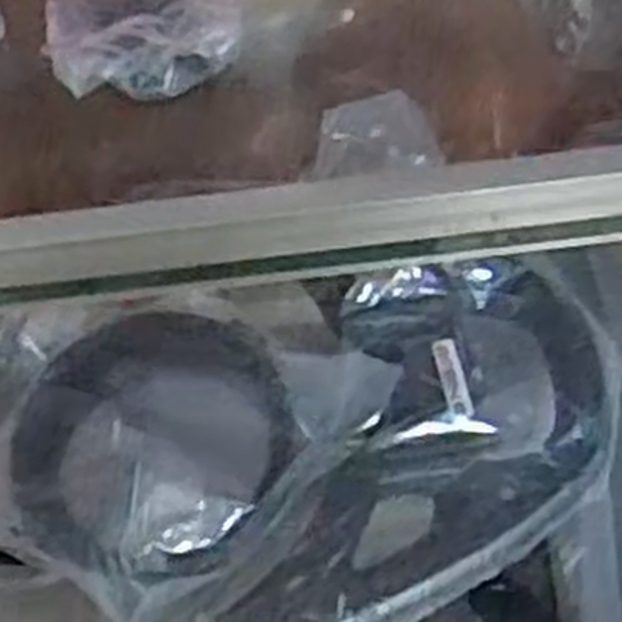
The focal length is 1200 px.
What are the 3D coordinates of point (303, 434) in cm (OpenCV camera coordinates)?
(-0.4, 6.6, 64.4)

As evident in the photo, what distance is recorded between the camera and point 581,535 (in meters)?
0.654

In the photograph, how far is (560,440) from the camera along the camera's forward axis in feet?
2.012

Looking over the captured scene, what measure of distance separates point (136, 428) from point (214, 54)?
0.363m

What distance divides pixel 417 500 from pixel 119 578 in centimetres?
15.4

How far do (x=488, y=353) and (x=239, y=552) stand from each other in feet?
0.560

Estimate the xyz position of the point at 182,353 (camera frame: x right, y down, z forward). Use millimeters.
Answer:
(-75, 25, 694)

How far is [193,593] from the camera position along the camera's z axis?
0.610 m

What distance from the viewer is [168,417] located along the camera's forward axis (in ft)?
2.264

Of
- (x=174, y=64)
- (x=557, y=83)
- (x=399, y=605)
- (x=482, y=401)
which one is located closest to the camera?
(x=174, y=64)

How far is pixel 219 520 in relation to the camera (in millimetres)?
619

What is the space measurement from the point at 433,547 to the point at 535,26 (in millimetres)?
401

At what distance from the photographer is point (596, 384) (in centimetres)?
65.6

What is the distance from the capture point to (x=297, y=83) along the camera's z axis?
89.0 cm

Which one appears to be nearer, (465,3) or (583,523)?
(583,523)

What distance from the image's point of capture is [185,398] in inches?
27.19

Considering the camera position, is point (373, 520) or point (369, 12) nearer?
point (373, 520)

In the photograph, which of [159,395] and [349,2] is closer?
[159,395]

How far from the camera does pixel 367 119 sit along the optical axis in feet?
2.494

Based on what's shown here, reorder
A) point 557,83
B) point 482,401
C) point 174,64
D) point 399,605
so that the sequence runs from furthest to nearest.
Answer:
point 557,83 > point 482,401 > point 399,605 > point 174,64

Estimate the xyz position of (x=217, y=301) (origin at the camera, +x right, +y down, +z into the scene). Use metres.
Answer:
(-0.056, -0.006, 0.715)

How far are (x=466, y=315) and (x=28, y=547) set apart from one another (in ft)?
0.861

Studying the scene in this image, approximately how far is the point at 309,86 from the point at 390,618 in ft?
1.468
